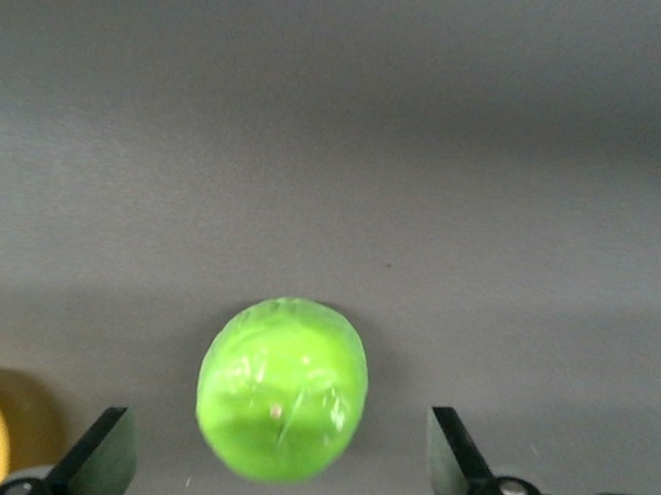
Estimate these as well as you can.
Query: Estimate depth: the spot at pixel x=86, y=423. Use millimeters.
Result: 247 mm
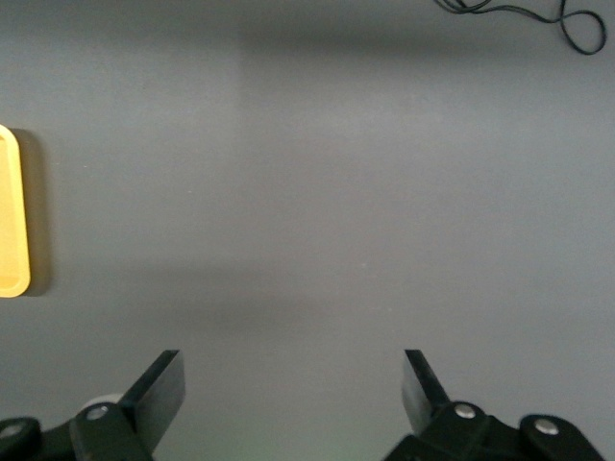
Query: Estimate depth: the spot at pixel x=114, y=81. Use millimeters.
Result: 543 mm
